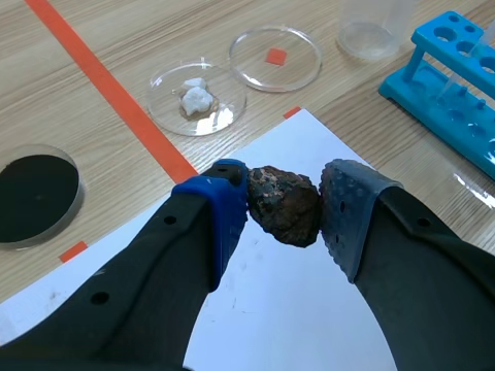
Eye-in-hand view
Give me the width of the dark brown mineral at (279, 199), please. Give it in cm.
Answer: 2.6
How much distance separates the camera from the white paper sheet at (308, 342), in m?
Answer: 0.268
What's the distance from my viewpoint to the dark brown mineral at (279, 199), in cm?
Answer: 13.9
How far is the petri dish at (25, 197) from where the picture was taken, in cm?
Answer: 31.9
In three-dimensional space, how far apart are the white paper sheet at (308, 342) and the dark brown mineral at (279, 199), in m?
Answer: 0.166
